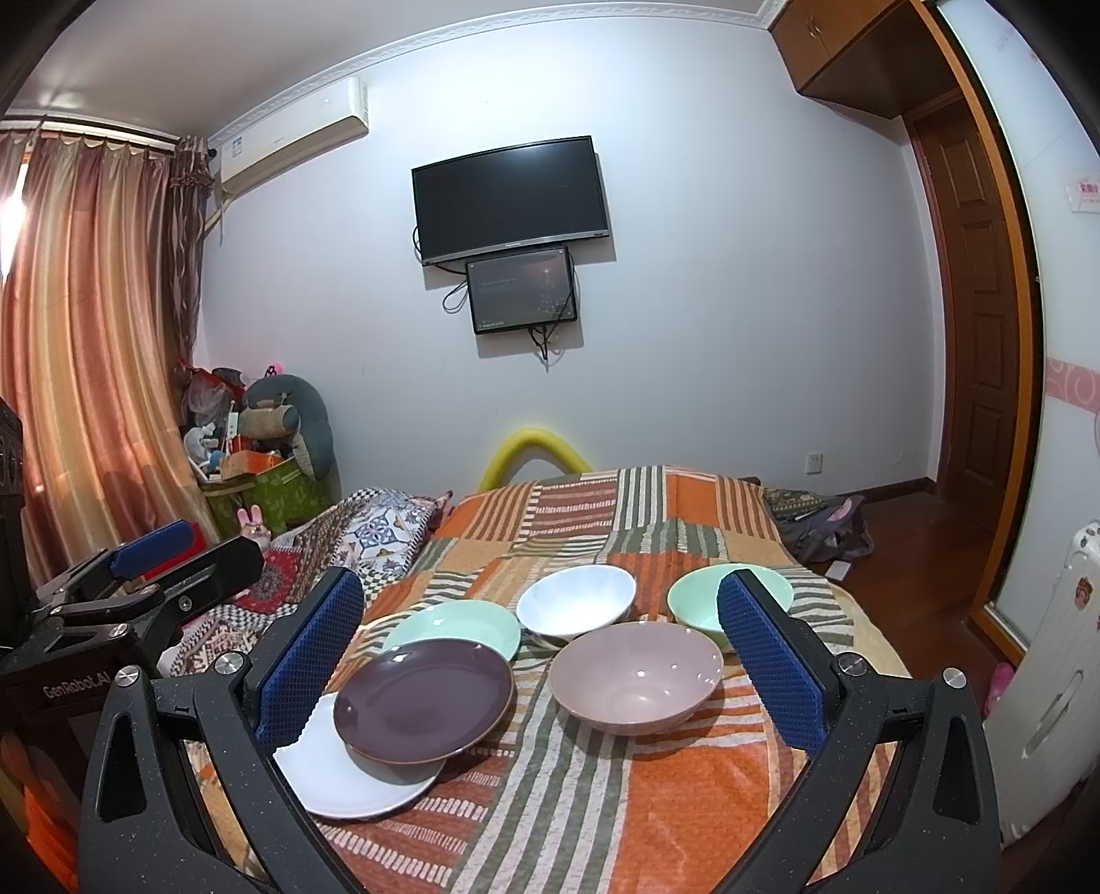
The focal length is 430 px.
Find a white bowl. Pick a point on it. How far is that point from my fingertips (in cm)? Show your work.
Where the fingertips would meet: pixel (542, 574), depth ≈ 12.9 cm
White bowl: pixel (578, 600), depth ≈ 53.1 cm
Forward = object depth - fingertip depth = 53.1 - 12.9 = 40.2 cm
Right of the fingertips ≈ 5.1 cm
Down from the fingertips ≈ 15.1 cm
Straight-line distance = √(forward² + right² + down²) = √(40.2² + 5.1² + 15.1²) = 43.2 cm
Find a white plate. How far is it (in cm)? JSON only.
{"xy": [334, 780], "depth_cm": 28.2}
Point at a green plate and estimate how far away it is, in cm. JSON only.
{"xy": [490, 625], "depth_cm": 53.5}
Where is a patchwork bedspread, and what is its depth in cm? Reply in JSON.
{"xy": [551, 805], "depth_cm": 24.9}
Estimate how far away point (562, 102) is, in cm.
130.5
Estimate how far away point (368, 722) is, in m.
0.346
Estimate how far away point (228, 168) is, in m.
1.310
